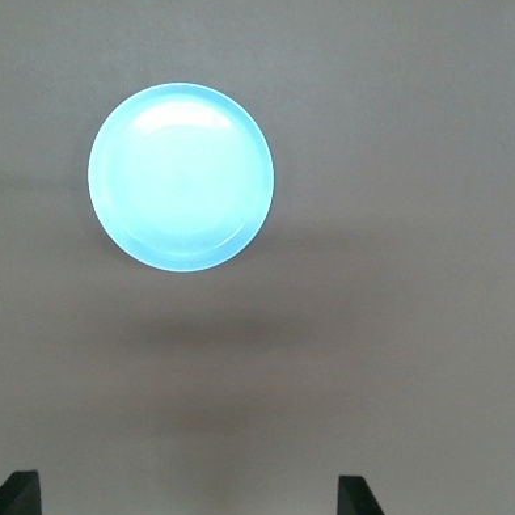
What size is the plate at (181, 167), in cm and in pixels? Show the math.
Actual size ≈ 18.6 cm
Edge pixels: (114, 111), (246, 243)
Apparent size = √((246 − 114)² + (243 − 111)²) = 187 px
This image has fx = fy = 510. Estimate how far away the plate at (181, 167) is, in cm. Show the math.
Depth = focal length × actual size / apparent size = 510 × 18.6 / 187 = 50.7 cm
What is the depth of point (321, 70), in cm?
49.8
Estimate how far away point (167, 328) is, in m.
0.569
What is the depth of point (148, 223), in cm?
53.3
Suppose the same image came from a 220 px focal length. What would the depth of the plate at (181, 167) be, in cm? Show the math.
Depth = focal length × actual size / apparent size = 220 × 18.6 / 187 = 21.9 cm
